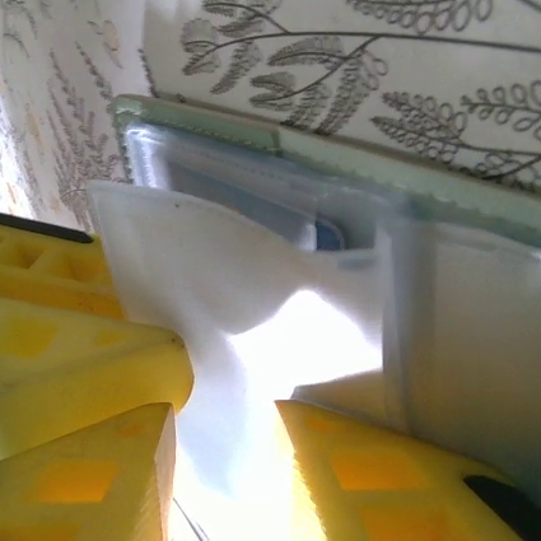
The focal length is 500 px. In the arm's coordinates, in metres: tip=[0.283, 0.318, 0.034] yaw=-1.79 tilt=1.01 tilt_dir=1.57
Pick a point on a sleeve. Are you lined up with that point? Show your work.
Sleeve: at (214, 299)
Where the gripper would land, going straight down: (263, 401)
Gap right in the image ≈ -0.012 m
Gap up in the image ≈ 0.020 m
Image right, in the arm's axes = (cos(yaw), sin(yaw)) = (cos(-1.79), sin(-1.79)) = (-0.217, -0.976)
Image up, in the arm's axes = (-sin(yaw), cos(yaw)) = (0.976, -0.217)
Move = gap right · image right + gap up · image up = -0.012 · (-0.217, -0.976) + 0.020 · (0.976, -0.217) = (0.022, 0.007) m
Target = tip + move = (0.283, 0.318) + (0.022, 0.007) = (0.305, 0.325) m
Length of the move = √(0.022² + 0.007²) = 0.023 m
Lined up (within 0.02 m)? 0.023 ≥ 0.02, so no
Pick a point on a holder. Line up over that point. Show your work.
Holder: at (341, 159)
Where the gripper would land, going straight down: (263, 401)
Gap right in the image ≈ 0.002 m
Gap up in the image ≈ 0.051 m
Image right, in the arm's axes = (cos(yaw), sin(yaw)) = (cos(-1.79), sin(-1.79)) = (-0.217, -0.976)
Image up, in the arm's axes = (-sin(yaw), cos(yaw)) = (0.976, -0.217)
Move = gap right · image right + gap up · image up = 0.002 · (-0.217, -0.976) + 0.051 · (0.976, -0.217) = (0.049, -0.013) m
Target = tip + move = (0.283, 0.318) + (0.049, -0.013) = (0.332, 0.305) m
Length of the move = √(0.049² + (-0.013)²) = 0.051 m
Lined up before moving (within 0.02 m)? 0.051 ≥ 0.02, so no
